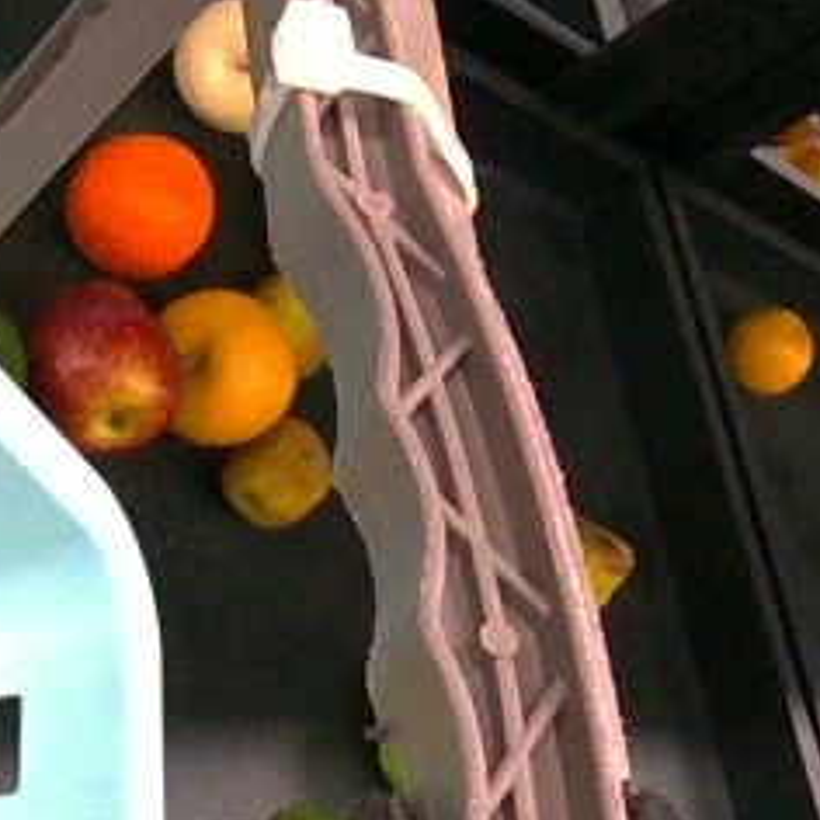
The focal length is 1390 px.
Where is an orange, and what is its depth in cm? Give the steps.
Pixel: (137, 199)
Opposite edges: (67, 208), (213, 208)
Span in the image = 213 − 67 = 146 px
Actual span ≈ 7.6 cm
Distance = focal length × actual span ÷ span in the image = 1390 × 7.6 ÷ 146 = 72.4 cm
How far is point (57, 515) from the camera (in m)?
0.285
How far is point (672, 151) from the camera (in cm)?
119.9
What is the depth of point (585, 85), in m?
1.129
